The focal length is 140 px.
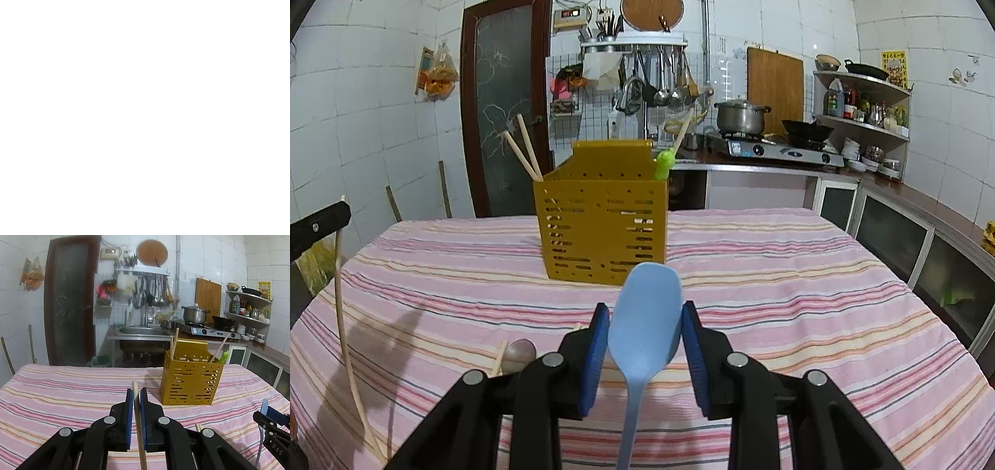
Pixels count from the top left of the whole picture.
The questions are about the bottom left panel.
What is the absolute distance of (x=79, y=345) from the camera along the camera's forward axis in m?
1.59

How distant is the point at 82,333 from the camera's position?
1.55 m

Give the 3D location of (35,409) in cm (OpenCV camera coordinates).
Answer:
(-27.0, 14.1, 25.7)

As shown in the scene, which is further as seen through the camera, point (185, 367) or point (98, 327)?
point (98, 327)

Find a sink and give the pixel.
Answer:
[143,331]

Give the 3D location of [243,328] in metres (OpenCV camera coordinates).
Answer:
(1.443, -0.370, 1.715)

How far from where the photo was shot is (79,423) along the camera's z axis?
259 mm

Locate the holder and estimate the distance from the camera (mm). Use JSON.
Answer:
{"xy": [190, 384], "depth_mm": 345}

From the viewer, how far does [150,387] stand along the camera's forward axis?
434 mm

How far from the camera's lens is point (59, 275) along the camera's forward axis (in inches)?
49.52

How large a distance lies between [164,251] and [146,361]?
1.32 metres

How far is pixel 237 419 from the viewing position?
29.3 cm

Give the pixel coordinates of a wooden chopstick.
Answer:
(140, 437)

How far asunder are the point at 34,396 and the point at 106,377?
24.6cm

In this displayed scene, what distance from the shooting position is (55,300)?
4.424 feet

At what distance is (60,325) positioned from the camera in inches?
57.61

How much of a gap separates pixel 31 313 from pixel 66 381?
5.120 ft

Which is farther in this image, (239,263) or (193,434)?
(239,263)

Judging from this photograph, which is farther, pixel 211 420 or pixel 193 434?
pixel 211 420

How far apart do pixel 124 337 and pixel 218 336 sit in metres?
0.94
